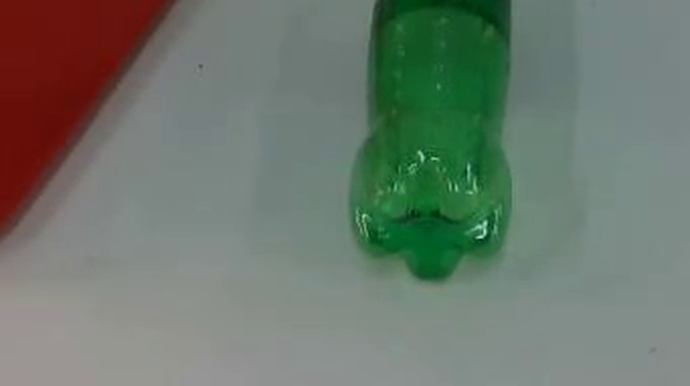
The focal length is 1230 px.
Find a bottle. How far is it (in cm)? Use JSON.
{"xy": [434, 178], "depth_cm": 44.9}
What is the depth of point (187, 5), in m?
0.59
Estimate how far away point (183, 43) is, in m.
0.57
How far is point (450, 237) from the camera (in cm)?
46.5
